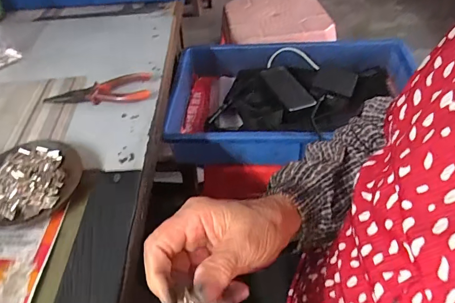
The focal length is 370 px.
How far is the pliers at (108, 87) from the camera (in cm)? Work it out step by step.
Edge pixels: (44, 98), (150, 80)
Physical size across the line of sight ~ 14.9 cm
Apparent size = sqrt((150 - 44)**2 + (98 - 80)**2) = 108 px
Distance = focal length * physical size / apparent size = 370 * 14.9 / 108 = 51.0 cm
